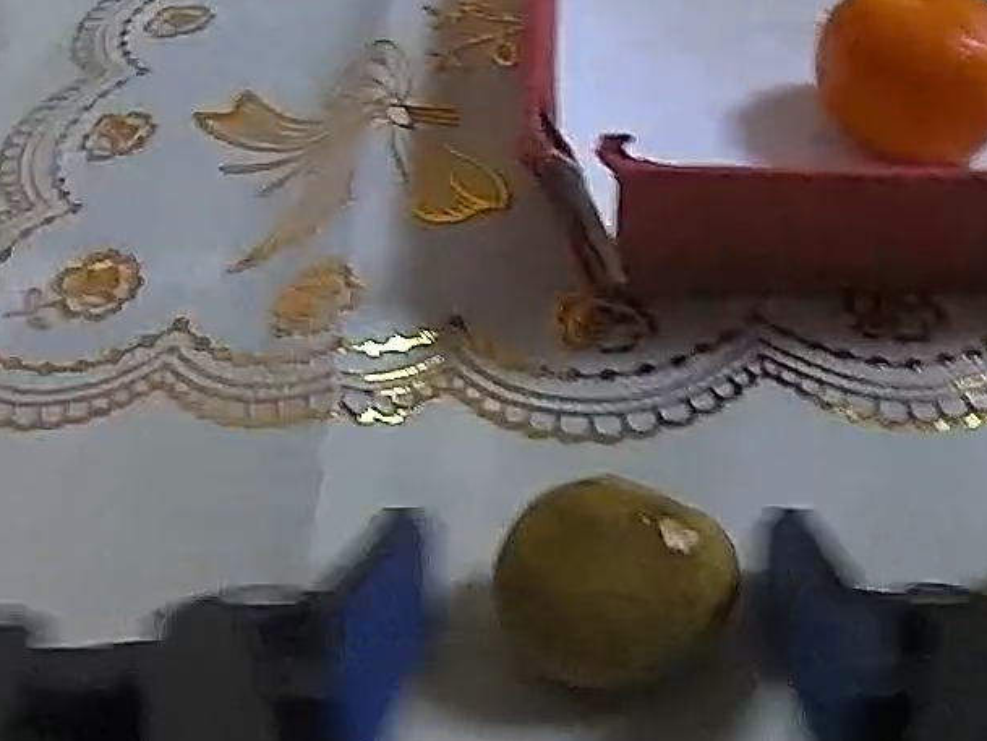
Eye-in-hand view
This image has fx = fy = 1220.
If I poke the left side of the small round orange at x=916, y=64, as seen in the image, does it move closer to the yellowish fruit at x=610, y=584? no
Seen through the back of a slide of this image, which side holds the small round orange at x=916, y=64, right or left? left
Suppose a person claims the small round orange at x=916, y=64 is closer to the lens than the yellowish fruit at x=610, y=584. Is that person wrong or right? wrong
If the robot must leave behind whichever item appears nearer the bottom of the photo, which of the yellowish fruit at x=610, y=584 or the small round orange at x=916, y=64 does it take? the small round orange
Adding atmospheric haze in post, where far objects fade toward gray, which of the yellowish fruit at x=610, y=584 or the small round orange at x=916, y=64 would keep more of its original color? the yellowish fruit
